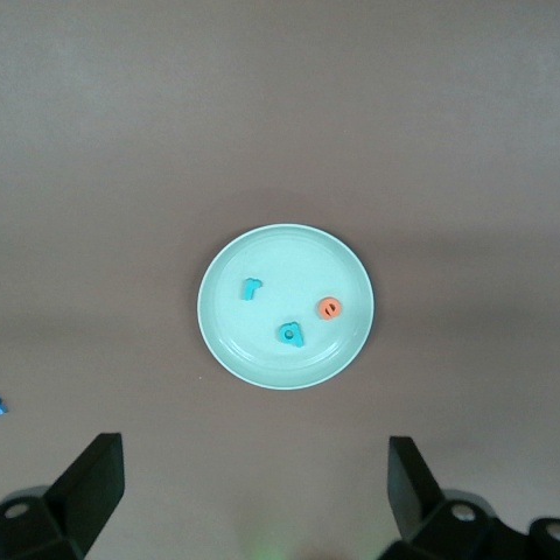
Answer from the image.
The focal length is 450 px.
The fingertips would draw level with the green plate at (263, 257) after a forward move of 14.0 inches.
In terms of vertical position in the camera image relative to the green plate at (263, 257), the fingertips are further down.
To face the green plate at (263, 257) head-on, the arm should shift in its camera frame up.
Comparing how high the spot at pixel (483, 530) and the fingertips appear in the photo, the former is lower.
